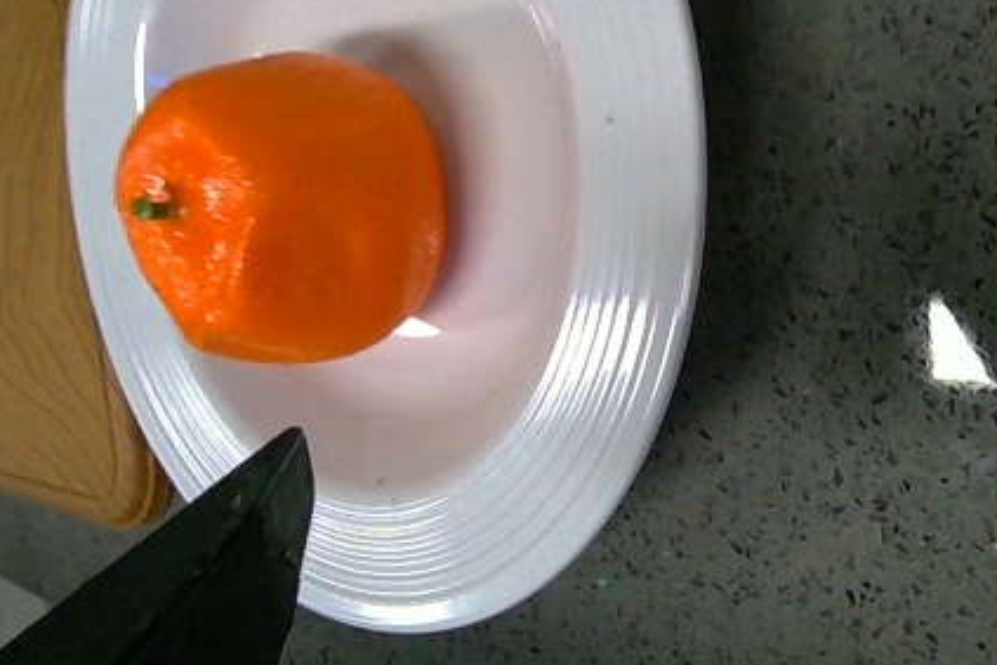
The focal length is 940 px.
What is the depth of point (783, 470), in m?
0.189
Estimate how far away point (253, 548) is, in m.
0.084
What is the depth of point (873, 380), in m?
0.175
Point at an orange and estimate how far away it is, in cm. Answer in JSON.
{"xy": [281, 194], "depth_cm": 18.9}
